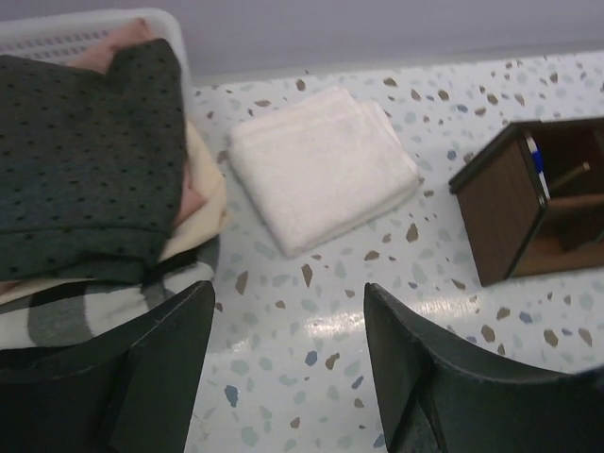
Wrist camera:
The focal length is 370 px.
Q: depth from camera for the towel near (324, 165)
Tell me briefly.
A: 43.5 cm, roughly.
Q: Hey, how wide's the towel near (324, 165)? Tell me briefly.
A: Something like 19.6 cm.
